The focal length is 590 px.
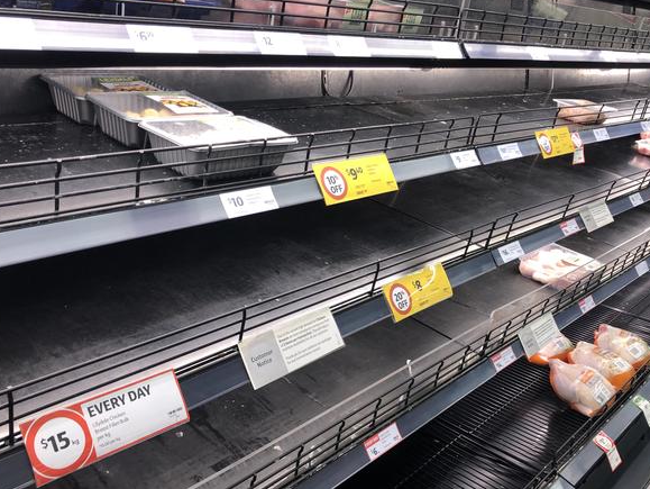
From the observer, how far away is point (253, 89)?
64.5 inches

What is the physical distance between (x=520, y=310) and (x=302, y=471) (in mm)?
988

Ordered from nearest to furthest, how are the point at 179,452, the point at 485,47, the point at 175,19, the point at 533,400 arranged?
the point at 175,19 < the point at 179,452 < the point at 485,47 < the point at 533,400

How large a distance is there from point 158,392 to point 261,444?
0.40 metres

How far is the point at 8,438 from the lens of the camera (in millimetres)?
712

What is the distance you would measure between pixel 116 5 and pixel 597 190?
6.42ft

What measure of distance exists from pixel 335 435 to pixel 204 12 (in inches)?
32.4

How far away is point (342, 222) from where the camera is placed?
165 centimetres

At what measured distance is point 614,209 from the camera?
85.9 inches

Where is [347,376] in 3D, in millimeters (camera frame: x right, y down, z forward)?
(54, 318, 1416)

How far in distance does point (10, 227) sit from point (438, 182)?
5.32 feet

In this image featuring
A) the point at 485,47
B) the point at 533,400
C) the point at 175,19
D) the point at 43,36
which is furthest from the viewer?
the point at 533,400

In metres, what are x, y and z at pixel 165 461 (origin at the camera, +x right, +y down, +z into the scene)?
(-0.30, 0.40, 1.09)

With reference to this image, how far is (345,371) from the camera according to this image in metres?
1.43

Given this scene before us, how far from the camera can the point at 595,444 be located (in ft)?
6.34

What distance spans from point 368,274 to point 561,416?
1163mm

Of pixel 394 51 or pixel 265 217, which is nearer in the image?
pixel 394 51

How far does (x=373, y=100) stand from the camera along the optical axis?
76.1 inches

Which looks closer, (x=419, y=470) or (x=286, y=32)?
(x=286, y=32)

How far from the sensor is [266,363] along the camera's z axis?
0.98 metres

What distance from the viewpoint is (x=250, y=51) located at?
3.26ft

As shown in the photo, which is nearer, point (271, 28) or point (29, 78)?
point (271, 28)

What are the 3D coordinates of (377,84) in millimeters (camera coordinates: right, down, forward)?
(183, -553, 2027)
